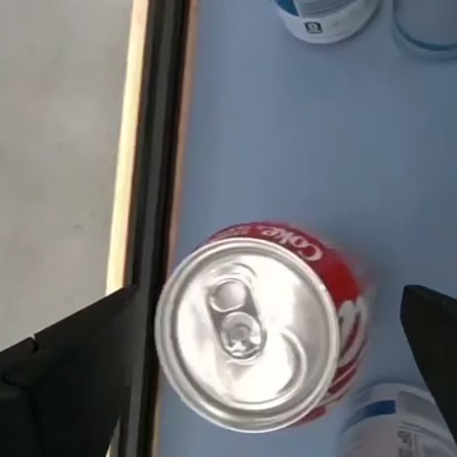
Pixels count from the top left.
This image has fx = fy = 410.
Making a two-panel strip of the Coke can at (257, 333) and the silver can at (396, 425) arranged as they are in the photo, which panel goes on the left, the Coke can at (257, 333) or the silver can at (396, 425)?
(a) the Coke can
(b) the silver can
(a)
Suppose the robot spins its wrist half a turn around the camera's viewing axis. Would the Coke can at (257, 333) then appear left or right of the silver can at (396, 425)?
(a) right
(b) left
(a)
